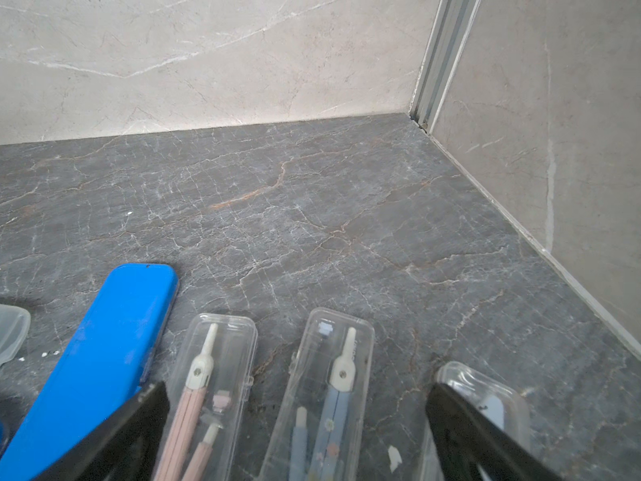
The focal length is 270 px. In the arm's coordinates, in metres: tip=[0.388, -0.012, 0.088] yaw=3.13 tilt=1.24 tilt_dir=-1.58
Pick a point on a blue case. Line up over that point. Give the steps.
Blue case: pixel (103, 366)
Where the gripper would land: (304, 441)
Error right in the image ~ -0.120 m
Error up in the image ~ 0.031 m
Image right, in the arm's axes = (cos(yaw), sin(yaw)) = (cos(3.13), sin(3.13)) = (-1.000, 0.012)
Image up, in the arm's axes = (-sin(yaw), cos(yaw)) = (-0.012, -1.000)
Move = error right * image right + error up * image up = -0.120 * (-1.000, 0.012) + 0.031 * (-0.012, -1.000) = (0.120, -0.032) m
Target = tip + move = (0.388, -0.012) + (0.120, -0.032) = (0.508, -0.044) m
Length of the move = sqrt(0.120**2 + (-0.032)**2) = 0.124 m
Lined up already (within 0.02 m)? 0.124 >= 0.02, so no
